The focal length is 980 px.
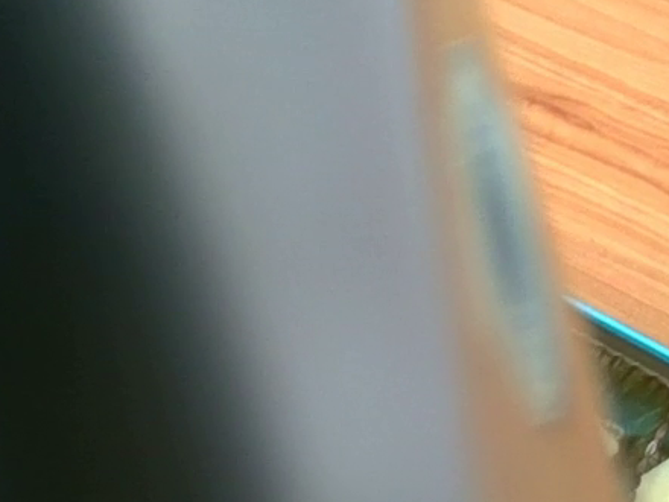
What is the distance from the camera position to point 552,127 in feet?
1.26

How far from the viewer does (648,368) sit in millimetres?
293

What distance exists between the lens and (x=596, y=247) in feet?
1.20

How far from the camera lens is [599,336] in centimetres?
29.8

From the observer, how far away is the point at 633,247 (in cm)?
36.3

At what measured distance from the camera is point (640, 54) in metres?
0.40

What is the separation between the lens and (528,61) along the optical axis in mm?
396

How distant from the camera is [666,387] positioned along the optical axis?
291 millimetres

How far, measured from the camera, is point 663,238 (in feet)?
1.19
